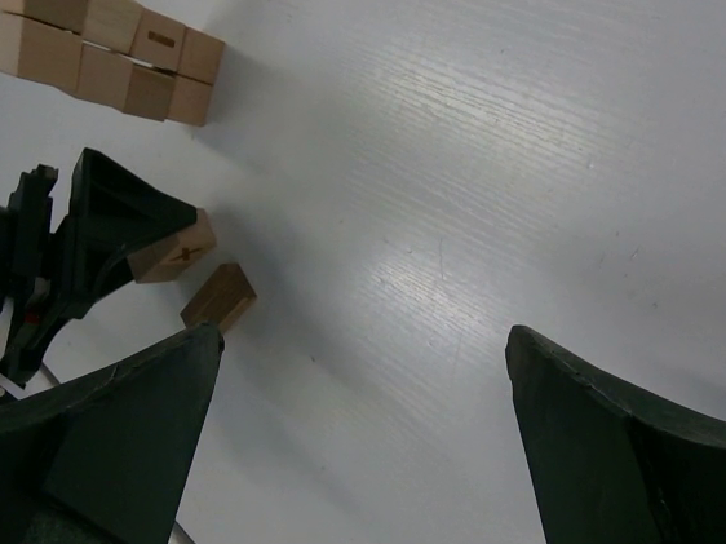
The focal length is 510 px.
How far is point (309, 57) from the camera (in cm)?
30.4
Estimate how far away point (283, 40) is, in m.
0.315
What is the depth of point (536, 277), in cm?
23.8
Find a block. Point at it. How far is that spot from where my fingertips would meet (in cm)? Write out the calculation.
Where the fingertips would meet: at (362, 334), depth ~ 14.9 cm
Block: at (31, 51), depth ~ 25.7 cm
Ahead = object depth - fingertip depth = 25.7 - 14.9 = 10.8 cm
Right of the fingertips ~ -17.3 cm
Down from the fingertips ~ -13.1 cm
Straight-line distance = sqrt(ahead**2 + right**2 + down**2) = sqrt(10.8**2 + (-17.3)**2 + (-13.1)**2) = 24.2 cm
